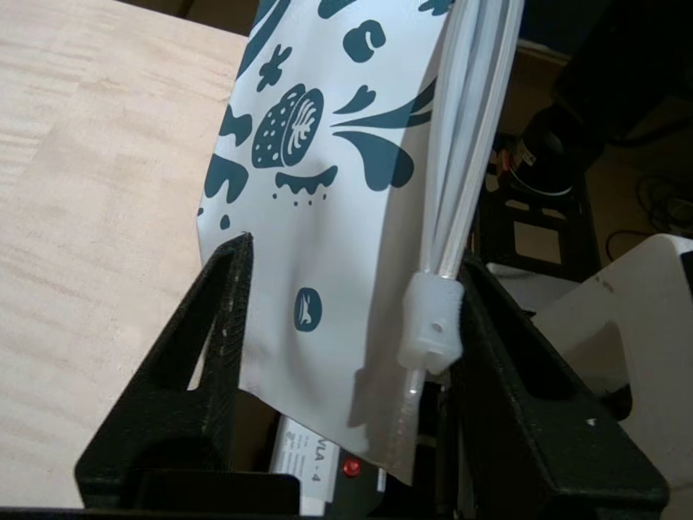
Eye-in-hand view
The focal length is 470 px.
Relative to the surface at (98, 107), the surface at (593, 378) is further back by 0.100 m.
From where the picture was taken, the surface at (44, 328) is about 0.197 m away.
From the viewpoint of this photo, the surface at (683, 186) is 1.703 m away.
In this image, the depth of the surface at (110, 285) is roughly 0.216 m.
